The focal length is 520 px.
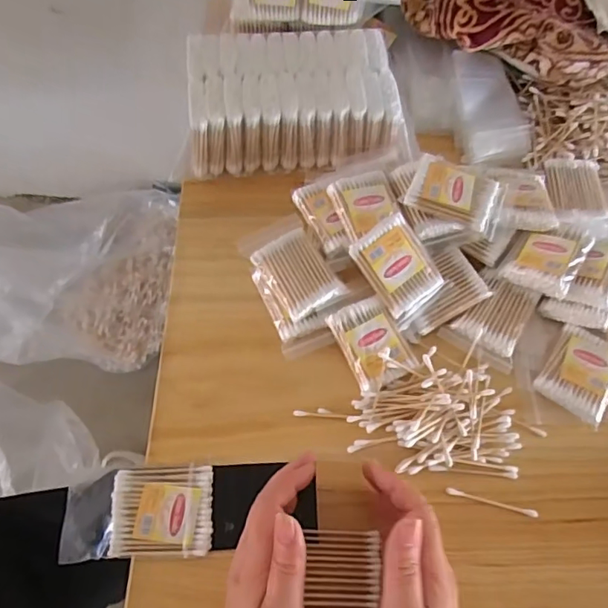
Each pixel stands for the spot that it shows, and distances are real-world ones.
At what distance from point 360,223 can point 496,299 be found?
0.466 feet

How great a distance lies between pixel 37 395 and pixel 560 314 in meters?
0.890

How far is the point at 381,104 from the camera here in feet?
1.581

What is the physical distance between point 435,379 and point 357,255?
0.122m

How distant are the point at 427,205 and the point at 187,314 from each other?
0.233 meters

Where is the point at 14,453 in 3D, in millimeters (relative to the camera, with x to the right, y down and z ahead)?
(-435, 225, 783)

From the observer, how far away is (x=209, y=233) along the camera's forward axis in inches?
19.81

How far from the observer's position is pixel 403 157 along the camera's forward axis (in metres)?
0.518

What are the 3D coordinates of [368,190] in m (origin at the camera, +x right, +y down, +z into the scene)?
(0.059, -0.103, 0.475)

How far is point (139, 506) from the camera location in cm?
38.5

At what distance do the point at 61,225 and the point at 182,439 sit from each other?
1.774 ft

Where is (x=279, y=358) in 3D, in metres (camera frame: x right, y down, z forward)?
(-0.021, 0.047, 0.447)

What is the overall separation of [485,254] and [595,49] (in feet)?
0.799

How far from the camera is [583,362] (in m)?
0.450

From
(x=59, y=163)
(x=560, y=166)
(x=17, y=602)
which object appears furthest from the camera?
(x=59, y=163)

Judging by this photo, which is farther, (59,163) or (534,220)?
(59,163)

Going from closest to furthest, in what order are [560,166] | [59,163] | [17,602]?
[17,602], [560,166], [59,163]

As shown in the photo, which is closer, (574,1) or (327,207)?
(327,207)

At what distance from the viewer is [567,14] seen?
55.0 cm

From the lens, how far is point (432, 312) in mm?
462

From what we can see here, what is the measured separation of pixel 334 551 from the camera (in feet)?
1.274

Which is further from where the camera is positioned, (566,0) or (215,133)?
(566,0)

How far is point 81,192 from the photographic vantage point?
3.785 feet
